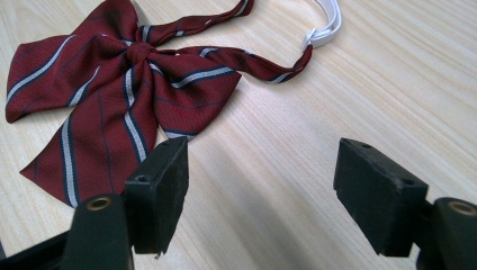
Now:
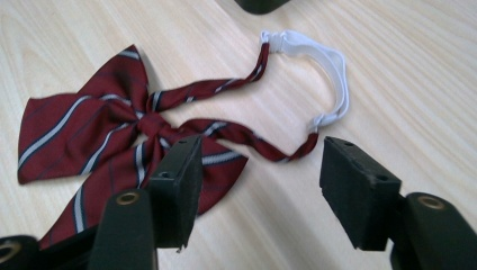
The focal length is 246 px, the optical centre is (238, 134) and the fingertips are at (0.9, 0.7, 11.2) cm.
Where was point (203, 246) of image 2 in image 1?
[200, 173]
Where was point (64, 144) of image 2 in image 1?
[53, 78]
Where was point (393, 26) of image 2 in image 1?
out of view
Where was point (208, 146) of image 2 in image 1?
[198, 64]
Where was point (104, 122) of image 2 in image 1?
[93, 56]
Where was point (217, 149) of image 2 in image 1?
[208, 64]
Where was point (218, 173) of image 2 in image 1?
[210, 88]
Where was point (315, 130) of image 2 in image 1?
[309, 43]
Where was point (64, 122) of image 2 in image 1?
[54, 59]
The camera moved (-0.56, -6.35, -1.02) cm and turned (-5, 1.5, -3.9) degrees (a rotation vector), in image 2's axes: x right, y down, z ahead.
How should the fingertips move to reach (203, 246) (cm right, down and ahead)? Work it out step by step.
Same point in image 1: (200, 173)
Lens distortion: small
Without the rotation = (200, 173) rotated by (5, -1.5, 3.9) degrees = (192, 149)
Parallax in y = 149 − 246 = -97 px
Pixels from centre = 149 − 134 = 15 px
Depth = (focal length × move down − pixels from centre × move ahead) / parallax = (246 × (-6.35) − 15 × (-1.02)) / (-97) = (-1562.1 − (-15.3)) / (-97) = -1546.8 / (-97) = 15.9 cm
Right of the camera = (x − centre x) × depth / focal length = (203 − 238) × 15.9 / 246 = -2.3 cm
Down from the camera = (y − centre y) × depth / focal length = (246 − 134) × 15.9 / 246 = 7.2 cm
From the fingertips = (right, down, depth) − fingertips = (-2.3, 7.2, 15.9) − (0.9, 0.7, 11.2) = (-3.2, 6.5, 4.7) cm
Between the fingers? no
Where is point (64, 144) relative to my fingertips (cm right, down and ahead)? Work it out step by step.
Same point in image 1: (53, 78)
Lens distortion: small
Without the rotation = (53, 78) rotated by (5, -1.5, 3.9) degrees = (43, 40)
Parallax in y = 40 − 144 = -104 px
Pixels from centre = 40 − 134 = -94 px
Depth = (focal length × move down − pixels from centre × move ahead) / parallax = (246 × (-6.35) − (-94) × (-1.02)) / (-104) = (-1562.1 − 95.88) / (-104) = -1657.98 / (-104) = 15.9 cm
Right of the camera = (x − centre x) × depth / focal length = (64 − 238) × 15.9 / 246 = -11.2 cm
Down from the camera = (y − centre y) × depth / focal length = (144 − 134) × 15.9 / 246 = 0.6 cm
From the fingertips = (right, down, depth) − fingertips = (-11.2, 0.6, 15.9) − (0.9, 0.7, 11.2) = (-12.1, -0.1, 4.7) cm
Between the fingers? no
